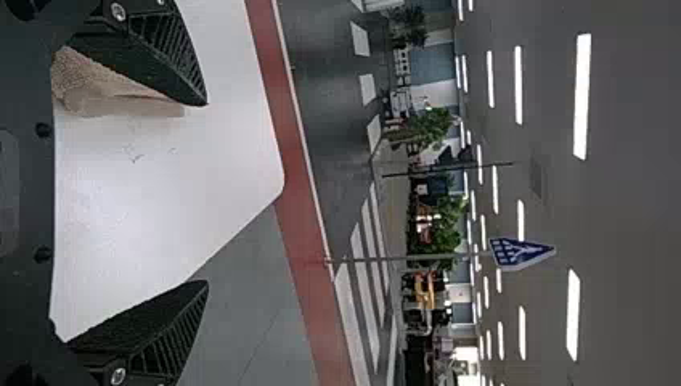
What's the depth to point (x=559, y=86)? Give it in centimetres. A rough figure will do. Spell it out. four hundred twenty centimetres
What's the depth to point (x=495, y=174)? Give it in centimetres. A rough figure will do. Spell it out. eight hundred forty-seven centimetres
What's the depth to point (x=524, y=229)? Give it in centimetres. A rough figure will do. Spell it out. six hundred fifty-five centimetres
